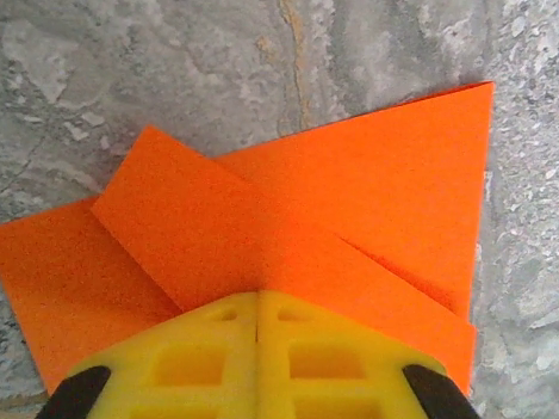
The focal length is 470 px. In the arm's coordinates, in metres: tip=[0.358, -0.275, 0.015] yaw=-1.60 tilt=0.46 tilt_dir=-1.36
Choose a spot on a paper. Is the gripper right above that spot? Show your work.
Paper: at (336, 201)
Spot straight below the gripper: (252, 316)
Offset right in the image ~ 0.017 m
Offset up in the image ~ 0.023 m
Image right, in the arm's axes = (cos(yaw), sin(yaw)) = (cos(-1.60), sin(-1.60)) = (-0.029, -1.000)
Image up, in the arm's axes = (-sin(yaw), cos(yaw)) = (1.000, -0.029)
Move = offset right * image right + offset up * image up = 0.017 * (-0.029, -1.000) + 0.023 * (1.000, -0.029) = (0.023, -0.018) m
Goal = tip + move = (0.358, -0.275) + (0.023, -0.018) = (0.381, -0.293) m
Distance to move = sqrt(0.023**2 + (-0.018)**2) = 0.029 m
Lined up (within 0.02 m)? 0.029 >= 0.02, so no
